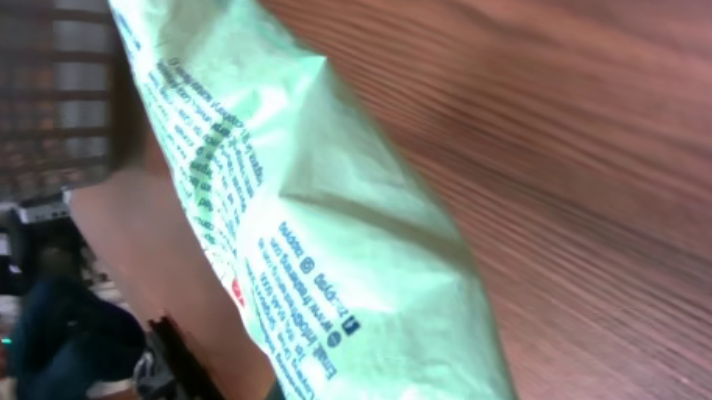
Tell me the distance from the viewpoint to the spot at pixel column 225, row 385. (in centimetres)
=> approx. 45.4 centimetres
Let me check the distance from the spot at pixel column 617, row 69 to the spot at pixel column 586, row 150. (in centimetres)
=> approx. 3.2 centimetres
What's the camera's distance to the spot at pixel column 617, row 69 in centimetres?
=> approx. 18.9 centimetres
Estimate how far from the lens the spot at pixel column 653, row 63 is. (in centimetres)
=> approx. 18.0 centimetres
